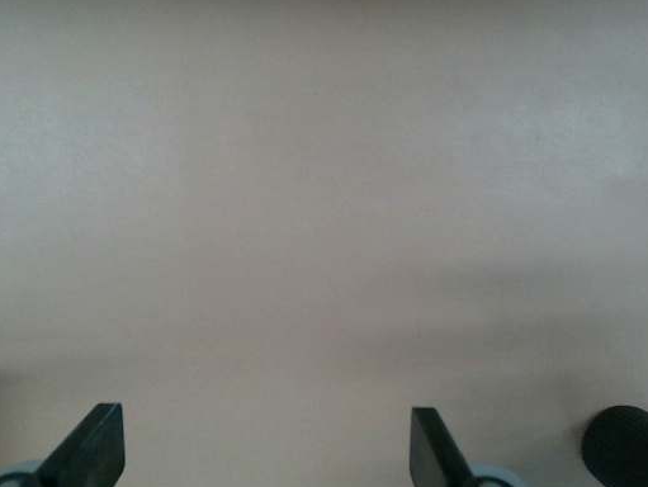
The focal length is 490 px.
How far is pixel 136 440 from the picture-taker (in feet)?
1.723

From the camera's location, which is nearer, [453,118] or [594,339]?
[453,118]

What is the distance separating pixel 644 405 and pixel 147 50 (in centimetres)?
67.1

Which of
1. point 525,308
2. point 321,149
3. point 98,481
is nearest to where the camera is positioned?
point 98,481

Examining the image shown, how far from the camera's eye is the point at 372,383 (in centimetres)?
54.2

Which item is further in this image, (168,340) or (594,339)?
(594,339)

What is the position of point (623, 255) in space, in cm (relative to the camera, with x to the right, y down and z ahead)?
(33.2, 1.3, 55.5)

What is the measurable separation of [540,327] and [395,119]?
0.281 m

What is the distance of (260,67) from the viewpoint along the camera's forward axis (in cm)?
50.2

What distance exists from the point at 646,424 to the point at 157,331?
516mm

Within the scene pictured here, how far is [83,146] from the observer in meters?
0.493

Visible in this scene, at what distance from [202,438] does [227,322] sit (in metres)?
0.132

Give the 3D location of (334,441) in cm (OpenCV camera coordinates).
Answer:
(1.1, 22.0, 54.4)

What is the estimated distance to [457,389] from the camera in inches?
21.70

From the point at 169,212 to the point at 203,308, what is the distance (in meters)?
0.108

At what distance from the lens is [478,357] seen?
0.550m

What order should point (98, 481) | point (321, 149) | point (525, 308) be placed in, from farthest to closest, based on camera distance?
point (525, 308)
point (321, 149)
point (98, 481)

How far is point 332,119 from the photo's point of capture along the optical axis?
0.513 m

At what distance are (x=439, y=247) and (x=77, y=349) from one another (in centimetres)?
40.2

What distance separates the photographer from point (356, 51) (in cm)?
50.9

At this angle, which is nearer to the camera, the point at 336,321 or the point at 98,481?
the point at 98,481

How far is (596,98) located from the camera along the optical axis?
21.11 inches

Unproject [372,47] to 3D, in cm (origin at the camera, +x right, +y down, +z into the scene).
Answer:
(5.0, -20.4, 51.0)
